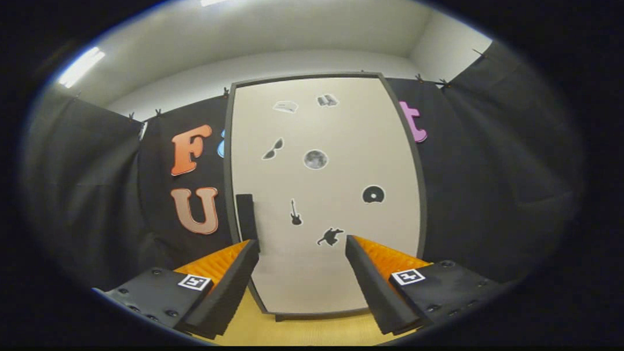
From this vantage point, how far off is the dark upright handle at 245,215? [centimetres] 34.8 cm.
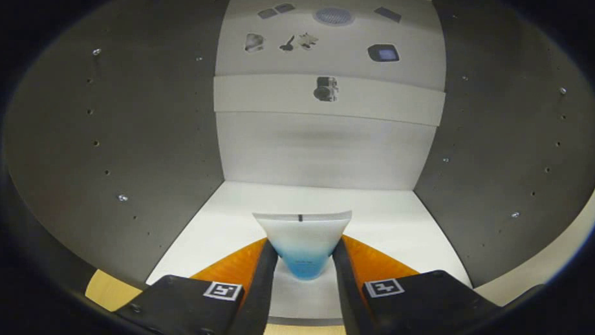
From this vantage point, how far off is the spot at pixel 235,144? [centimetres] 33.4 cm.
